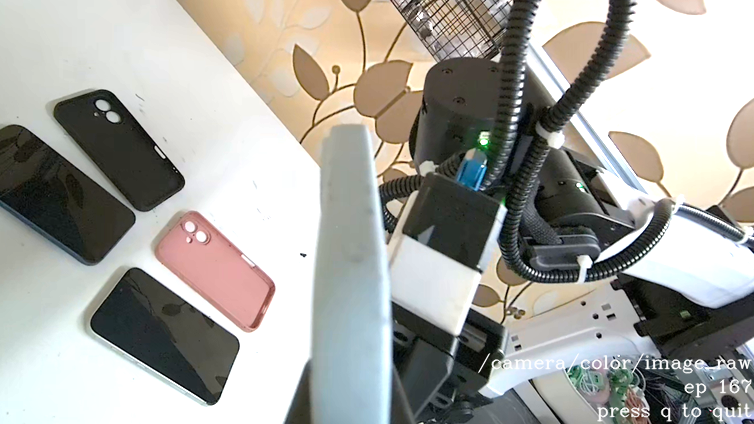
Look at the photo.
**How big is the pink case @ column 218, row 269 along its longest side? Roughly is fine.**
approximately 0.15m

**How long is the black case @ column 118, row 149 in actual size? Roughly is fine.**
approximately 0.15m

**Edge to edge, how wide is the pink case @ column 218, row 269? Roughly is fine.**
approximately 0.07m

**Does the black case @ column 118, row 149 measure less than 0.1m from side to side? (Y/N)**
Y

